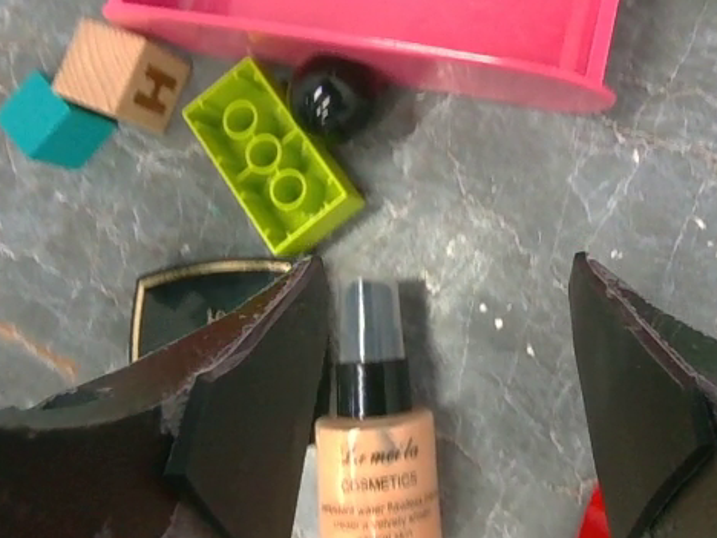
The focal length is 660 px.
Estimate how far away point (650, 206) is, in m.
0.22
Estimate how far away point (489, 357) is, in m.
0.22
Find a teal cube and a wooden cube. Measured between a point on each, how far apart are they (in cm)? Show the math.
Teal cube: pixel (58, 134), depth ≈ 24.5 cm
Wooden cube: pixel (121, 77), depth ≈ 23.3 cm
Difference in the image plane ≈ 3.5 cm
Depth difference = 24.5 - 23.3 = 1.2 cm
Distance = sqrt(difference in the image plane^2 + depth difference^2) = sqrt(3.5^2 + 1.2^2) = 3.7 cm
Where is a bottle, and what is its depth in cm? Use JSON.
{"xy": [379, 478], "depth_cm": 18.7}
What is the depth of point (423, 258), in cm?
23.1
